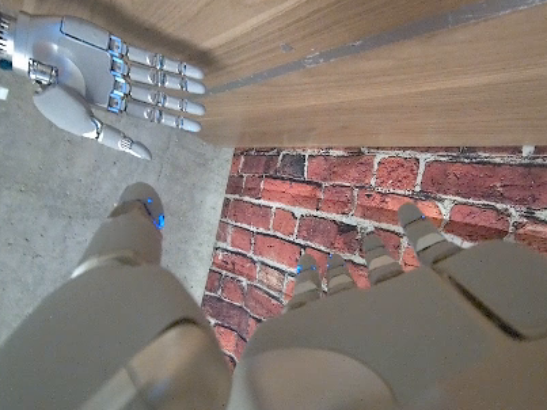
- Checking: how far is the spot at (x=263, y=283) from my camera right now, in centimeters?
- about 79.1 centimeters
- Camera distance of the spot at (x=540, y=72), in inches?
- about 10.8 inches
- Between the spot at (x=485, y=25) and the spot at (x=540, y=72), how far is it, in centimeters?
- about 8.5 centimeters
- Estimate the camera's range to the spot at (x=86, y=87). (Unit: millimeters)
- about 385 millimeters
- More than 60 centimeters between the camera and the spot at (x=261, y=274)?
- yes
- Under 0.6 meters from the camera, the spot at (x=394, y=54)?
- yes
